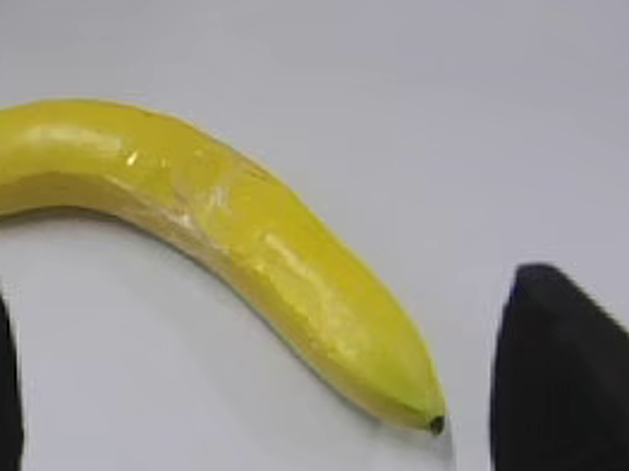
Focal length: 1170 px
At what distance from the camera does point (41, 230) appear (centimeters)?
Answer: I'd estimate 37.4 cm.
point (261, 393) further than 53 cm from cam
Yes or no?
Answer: no
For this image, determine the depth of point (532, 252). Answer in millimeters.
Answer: Roughly 382 mm from the viewpoint.
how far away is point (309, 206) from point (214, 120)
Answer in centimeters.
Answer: Looks like 4.8 cm.
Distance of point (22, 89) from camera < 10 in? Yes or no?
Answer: no
